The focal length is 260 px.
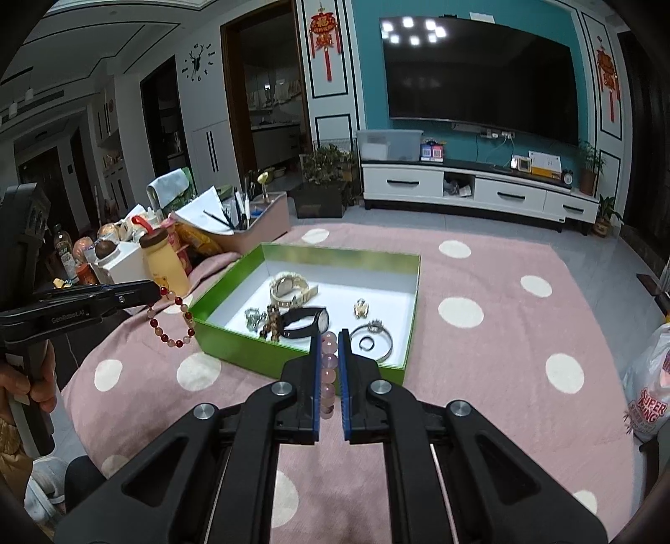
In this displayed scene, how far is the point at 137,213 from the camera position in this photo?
0.614 meters

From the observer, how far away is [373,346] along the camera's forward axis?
31.5 centimetres

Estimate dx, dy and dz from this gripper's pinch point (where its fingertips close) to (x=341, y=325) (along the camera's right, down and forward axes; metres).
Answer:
(0.014, 0.039, 0.227)

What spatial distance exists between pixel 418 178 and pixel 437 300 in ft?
5.118

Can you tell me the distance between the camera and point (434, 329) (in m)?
0.328

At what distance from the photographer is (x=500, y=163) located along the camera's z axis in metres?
1.624

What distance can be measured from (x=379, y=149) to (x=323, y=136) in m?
0.604

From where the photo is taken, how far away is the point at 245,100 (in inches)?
89.17

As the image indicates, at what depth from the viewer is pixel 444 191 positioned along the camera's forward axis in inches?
67.17

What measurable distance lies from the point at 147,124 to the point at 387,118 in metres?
3.369

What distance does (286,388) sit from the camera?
78 millimetres

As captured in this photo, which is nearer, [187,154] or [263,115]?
[187,154]

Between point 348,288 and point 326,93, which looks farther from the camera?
point 326,93

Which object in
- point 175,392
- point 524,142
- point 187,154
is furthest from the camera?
point 187,154

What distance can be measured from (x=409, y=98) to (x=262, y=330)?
2.008 meters

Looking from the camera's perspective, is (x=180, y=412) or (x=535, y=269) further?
(x=535, y=269)

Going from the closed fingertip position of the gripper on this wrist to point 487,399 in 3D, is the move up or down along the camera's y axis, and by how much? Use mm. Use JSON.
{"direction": "down", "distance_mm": 107}

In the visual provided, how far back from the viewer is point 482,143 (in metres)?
1.610

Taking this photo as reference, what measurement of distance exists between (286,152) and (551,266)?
3746 millimetres

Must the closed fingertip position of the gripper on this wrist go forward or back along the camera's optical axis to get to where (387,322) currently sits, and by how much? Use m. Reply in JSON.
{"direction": "forward", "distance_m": 0.222}

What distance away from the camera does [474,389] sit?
240 mm

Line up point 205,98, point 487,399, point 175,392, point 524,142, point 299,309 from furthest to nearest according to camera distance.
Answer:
point 205,98
point 524,142
point 299,309
point 175,392
point 487,399

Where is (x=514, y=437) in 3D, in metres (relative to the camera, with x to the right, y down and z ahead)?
(0.191, 0.173, 0.174)

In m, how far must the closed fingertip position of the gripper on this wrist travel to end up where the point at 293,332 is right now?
0.209

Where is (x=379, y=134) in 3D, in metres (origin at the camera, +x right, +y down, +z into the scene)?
(0.343, -0.976, 1.633)

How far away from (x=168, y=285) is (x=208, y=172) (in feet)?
9.213

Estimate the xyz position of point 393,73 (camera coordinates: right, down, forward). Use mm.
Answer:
(481, -1530, 1510)
